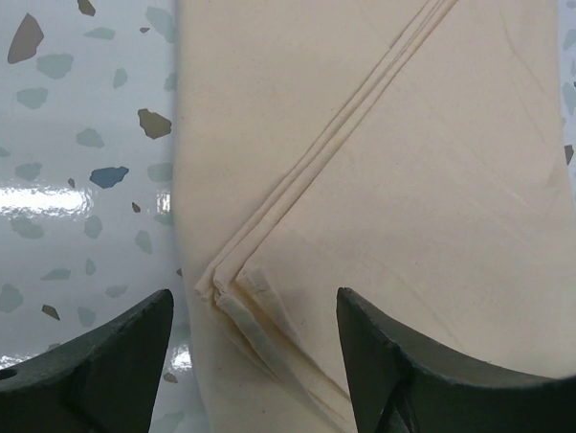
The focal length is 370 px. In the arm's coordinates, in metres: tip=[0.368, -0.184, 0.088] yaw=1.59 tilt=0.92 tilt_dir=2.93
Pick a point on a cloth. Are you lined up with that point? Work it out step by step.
Cloth: at (426, 201)
Spot straight below the gripper: (247, 291)
Gap right in the image ≈ 0.118 m
Gap up in the image ≈ 0.048 m
Image right, in the arm's axes = (cos(yaw), sin(yaw)) = (cos(1.59), sin(1.59)) = (-0.019, 1.000)
Image up, in the arm's axes = (-sin(yaw), cos(yaw)) = (-1.000, -0.019)
Move = gap right × image right + gap up × image up = 0.118 × (-0.019, 1.000) + 0.048 × (-1.000, -0.019) = (-0.050, 0.117) m
New position = tip + move = (0.368, -0.184) + (-0.050, 0.117) = (0.318, -0.067) m
Distance to move = √((-0.050)² + 0.117²) = 0.127 m
Lined up (within 0.02 m)? 0.127 ≥ 0.02, so no
